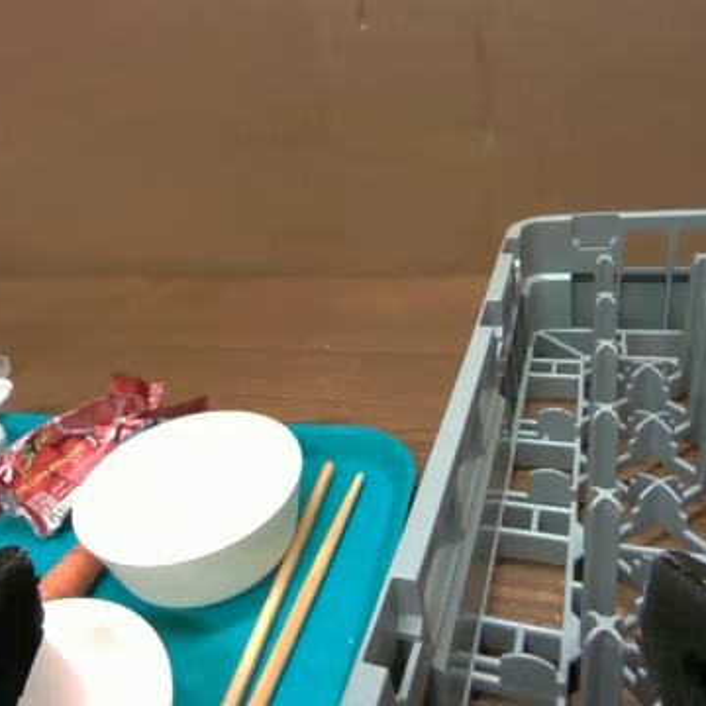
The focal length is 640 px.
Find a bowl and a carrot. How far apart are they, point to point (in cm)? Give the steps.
Bowl: pixel (185, 506), depth ~ 32.9 cm
Carrot: pixel (67, 581), depth ~ 31.9 cm
Gap in the image plane ~ 6.7 cm
Depth gap = 32.9 - 31.9 = 1.0 cm
Straight-line distance = sqrt(gap in the image plane**2 + depth gap**2) = sqrt(6.7**2 + 1.0**2) = 6.8 cm
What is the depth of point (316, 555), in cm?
33.4
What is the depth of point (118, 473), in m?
0.350
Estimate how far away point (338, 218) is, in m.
0.655
